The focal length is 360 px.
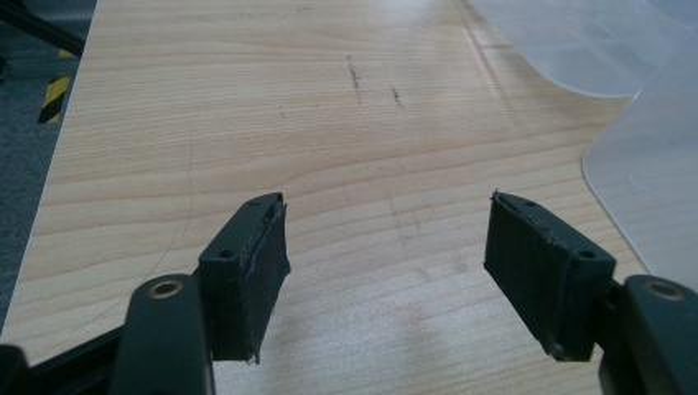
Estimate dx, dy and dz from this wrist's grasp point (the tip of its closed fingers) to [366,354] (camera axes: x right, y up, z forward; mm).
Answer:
(-3, -50, 17)

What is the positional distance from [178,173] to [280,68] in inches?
3.56

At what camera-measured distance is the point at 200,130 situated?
0.182 meters

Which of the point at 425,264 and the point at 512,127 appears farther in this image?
the point at 512,127

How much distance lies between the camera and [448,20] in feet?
0.861

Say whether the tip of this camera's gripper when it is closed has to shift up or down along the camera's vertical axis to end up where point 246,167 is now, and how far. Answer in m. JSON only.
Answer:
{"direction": "up", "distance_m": 0.022}

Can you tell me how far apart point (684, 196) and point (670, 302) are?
0.148 m

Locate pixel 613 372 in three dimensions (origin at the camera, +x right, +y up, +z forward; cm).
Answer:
(4.9, -3.2, 6.5)

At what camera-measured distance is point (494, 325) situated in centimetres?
14.0

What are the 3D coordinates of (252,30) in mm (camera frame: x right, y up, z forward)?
(-63, 109, 233)

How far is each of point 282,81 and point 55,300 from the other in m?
0.148

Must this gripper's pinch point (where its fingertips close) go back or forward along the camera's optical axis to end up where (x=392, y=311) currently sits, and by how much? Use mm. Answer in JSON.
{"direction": "forward", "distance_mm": 26}

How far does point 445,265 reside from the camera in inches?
6.00

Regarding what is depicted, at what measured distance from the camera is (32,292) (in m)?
0.131

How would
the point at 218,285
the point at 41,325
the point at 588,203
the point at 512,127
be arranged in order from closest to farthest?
the point at 218,285 → the point at 41,325 → the point at 588,203 → the point at 512,127

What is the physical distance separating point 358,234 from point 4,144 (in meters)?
1.138

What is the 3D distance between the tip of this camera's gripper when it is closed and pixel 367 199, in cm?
5.5

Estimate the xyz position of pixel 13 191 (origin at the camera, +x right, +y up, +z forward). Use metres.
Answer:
(-0.768, 0.014, 0.812)

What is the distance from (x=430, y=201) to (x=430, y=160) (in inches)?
1.01

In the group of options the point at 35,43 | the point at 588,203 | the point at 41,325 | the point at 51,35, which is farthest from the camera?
the point at 35,43

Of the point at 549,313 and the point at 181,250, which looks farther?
the point at 181,250

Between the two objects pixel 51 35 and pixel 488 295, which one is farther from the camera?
pixel 51 35

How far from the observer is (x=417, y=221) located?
0.537ft

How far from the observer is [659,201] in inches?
6.63

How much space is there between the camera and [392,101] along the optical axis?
0.207 meters

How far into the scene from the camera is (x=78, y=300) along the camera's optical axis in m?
0.131

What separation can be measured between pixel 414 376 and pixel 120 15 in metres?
0.269
